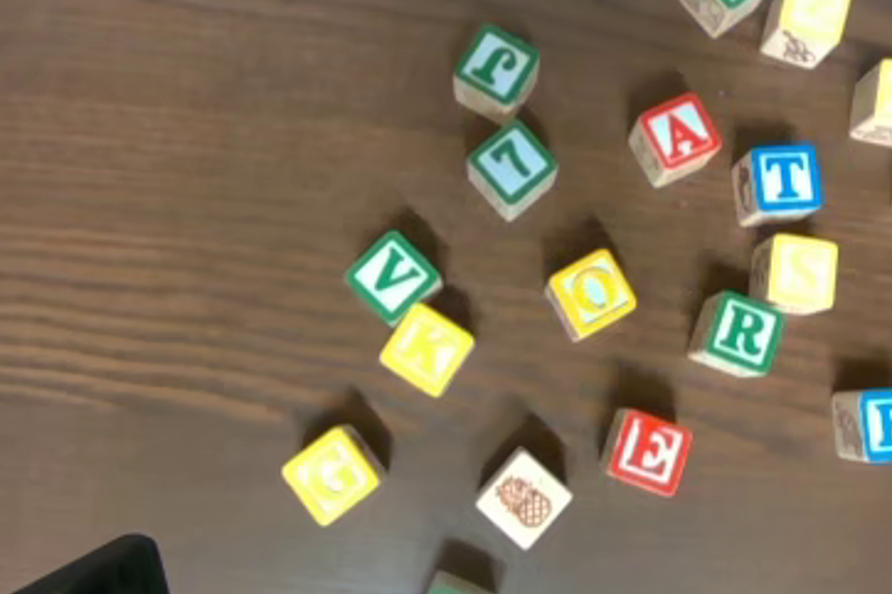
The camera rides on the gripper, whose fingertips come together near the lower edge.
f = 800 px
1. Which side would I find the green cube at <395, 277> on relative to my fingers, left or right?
Should be left.
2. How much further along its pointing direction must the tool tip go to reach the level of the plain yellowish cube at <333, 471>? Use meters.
0.195 meters.
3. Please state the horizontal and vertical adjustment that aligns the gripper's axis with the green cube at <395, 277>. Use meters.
Shift 0.064 meters to the left and 0.071 meters down.
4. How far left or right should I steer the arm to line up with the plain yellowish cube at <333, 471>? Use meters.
0.087 meters to the left, roughly.
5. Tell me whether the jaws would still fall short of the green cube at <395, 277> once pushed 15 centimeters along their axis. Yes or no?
yes
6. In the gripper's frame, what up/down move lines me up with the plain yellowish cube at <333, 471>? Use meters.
It's 0.138 meters down.
